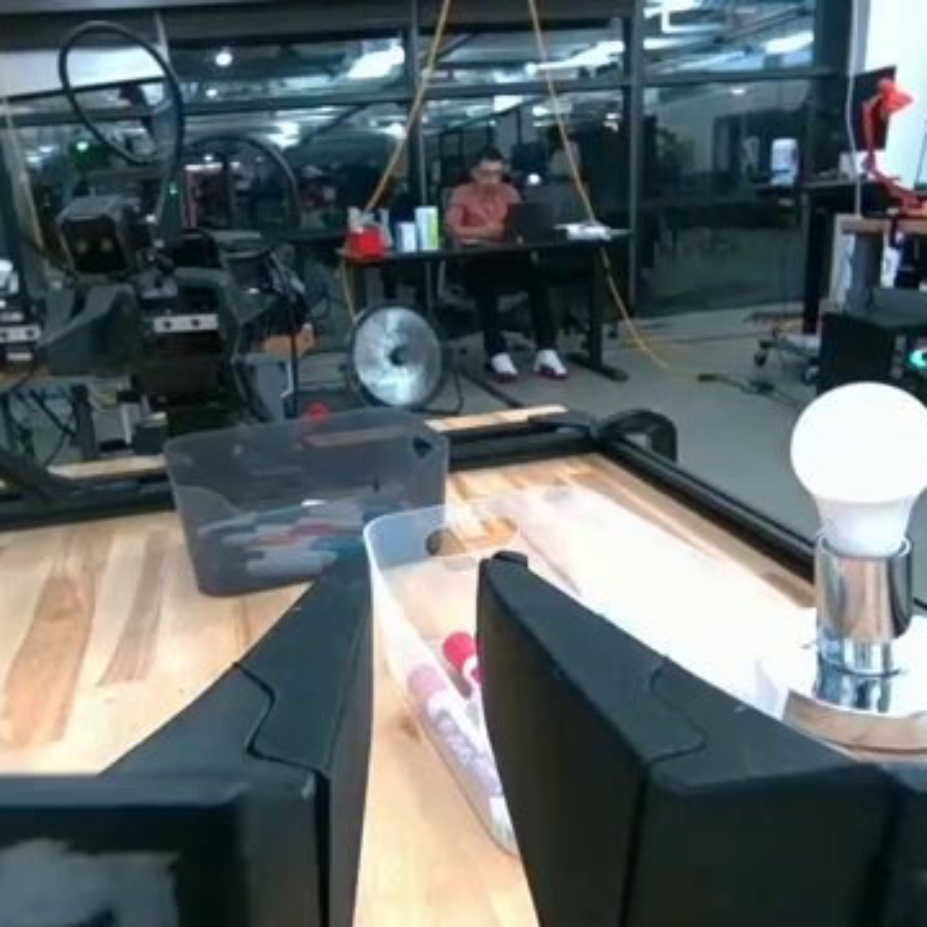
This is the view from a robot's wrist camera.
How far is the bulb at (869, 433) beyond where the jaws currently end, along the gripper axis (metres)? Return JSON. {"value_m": 0.24}
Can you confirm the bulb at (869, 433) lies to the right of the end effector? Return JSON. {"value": true}
